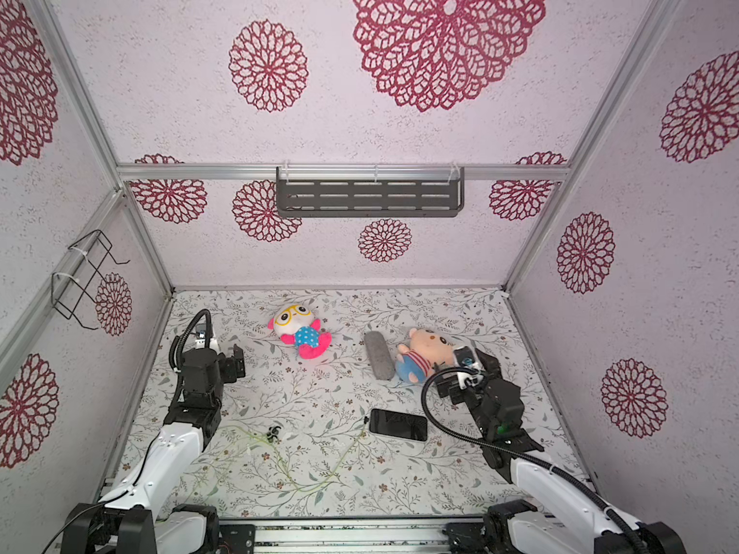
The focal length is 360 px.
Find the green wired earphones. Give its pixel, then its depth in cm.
(272, 435), 89.8 cm
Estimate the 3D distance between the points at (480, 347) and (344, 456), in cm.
53.8
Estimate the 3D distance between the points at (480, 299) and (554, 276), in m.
0.222
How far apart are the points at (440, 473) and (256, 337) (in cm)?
63.0
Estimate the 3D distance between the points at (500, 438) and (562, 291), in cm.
58.4
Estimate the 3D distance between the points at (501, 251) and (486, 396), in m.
0.693
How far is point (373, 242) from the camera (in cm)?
115.6
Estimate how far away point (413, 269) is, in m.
1.236
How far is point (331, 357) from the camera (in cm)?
106.1
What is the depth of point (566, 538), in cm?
55.8
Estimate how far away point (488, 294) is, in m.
1.228
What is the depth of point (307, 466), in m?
0.861
